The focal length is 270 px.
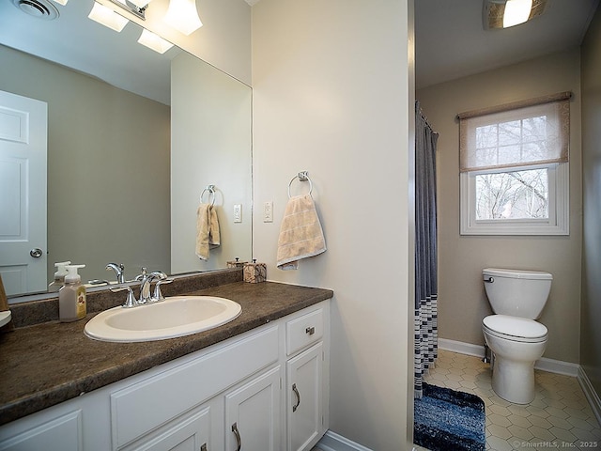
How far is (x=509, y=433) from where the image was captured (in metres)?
1.50

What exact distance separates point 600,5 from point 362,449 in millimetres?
2888

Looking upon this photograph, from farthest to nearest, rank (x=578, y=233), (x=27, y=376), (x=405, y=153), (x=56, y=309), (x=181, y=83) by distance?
1. (x=578, y=233)
2. (x=181, y=83)
3. (x=405, y=153)
4. (x=56, y=309)
5. (x=27, y=376)

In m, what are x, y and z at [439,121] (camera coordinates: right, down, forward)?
(1.33, -0.99, 2.61)

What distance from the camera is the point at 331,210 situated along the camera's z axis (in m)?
1.45

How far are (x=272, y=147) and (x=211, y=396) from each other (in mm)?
1298

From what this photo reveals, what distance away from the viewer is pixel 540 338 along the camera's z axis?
1.70 metres

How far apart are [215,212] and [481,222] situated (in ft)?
7.38

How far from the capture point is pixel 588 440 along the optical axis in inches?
57.1

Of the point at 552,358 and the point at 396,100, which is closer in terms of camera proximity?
the point at 396,100

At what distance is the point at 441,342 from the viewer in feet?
8.51

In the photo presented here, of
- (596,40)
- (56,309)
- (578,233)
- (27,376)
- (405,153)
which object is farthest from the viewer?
(578,233)

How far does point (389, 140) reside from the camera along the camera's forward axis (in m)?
1.27

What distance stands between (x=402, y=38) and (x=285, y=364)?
1.52 meters

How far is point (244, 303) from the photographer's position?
1.17 meters

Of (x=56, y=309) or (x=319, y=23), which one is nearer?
(x=56, y=309)

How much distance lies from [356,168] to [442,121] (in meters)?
1.77

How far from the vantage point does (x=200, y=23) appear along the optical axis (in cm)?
138

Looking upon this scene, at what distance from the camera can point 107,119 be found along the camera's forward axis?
3.79 ft

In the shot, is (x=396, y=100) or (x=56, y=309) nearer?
(x=56, y=309)

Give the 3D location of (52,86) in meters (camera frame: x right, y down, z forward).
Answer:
(-0.91, -0.51, 1.01)

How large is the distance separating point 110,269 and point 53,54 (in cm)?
83

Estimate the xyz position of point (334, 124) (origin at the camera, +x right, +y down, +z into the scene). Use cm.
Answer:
(18, -53, 143)
